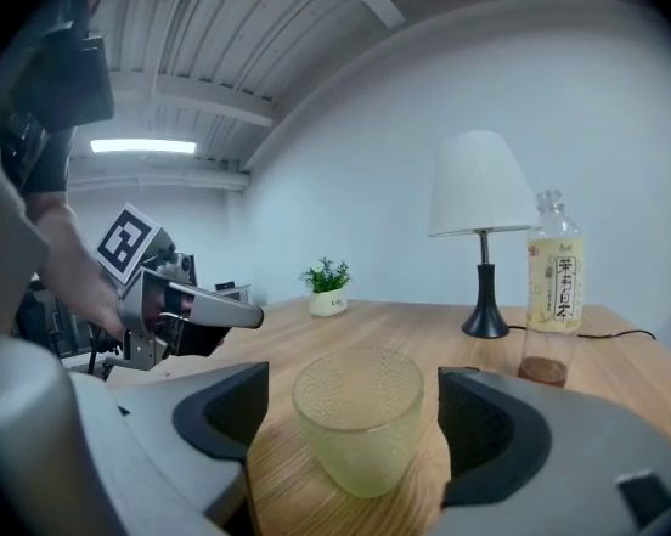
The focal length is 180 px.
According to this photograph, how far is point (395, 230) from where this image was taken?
1.080m

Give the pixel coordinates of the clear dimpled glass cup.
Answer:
[359, 416]

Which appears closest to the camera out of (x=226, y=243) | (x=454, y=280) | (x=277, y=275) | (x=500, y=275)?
(x=500, y=275)

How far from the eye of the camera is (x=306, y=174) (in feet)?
5.155

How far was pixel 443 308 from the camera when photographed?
1.494 ft

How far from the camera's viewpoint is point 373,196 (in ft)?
3.776

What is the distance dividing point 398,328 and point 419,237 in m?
0.756

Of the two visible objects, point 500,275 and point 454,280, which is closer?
point 500,275

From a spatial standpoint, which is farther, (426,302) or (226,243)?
(226,243)

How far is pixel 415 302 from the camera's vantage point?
105.2 cm

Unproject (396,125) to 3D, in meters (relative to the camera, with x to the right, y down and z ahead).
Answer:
(0.360, -0.882, 0.945)

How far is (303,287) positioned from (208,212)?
2294mm

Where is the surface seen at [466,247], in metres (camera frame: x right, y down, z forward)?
(0.666, -0.114, 0.812)

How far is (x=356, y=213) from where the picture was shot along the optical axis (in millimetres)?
1264

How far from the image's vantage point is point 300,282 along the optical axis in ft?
6.054

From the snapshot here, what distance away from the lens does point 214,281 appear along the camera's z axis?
2777mm

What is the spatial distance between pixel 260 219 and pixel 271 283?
844 millimetres

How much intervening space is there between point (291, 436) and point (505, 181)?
40.1cm
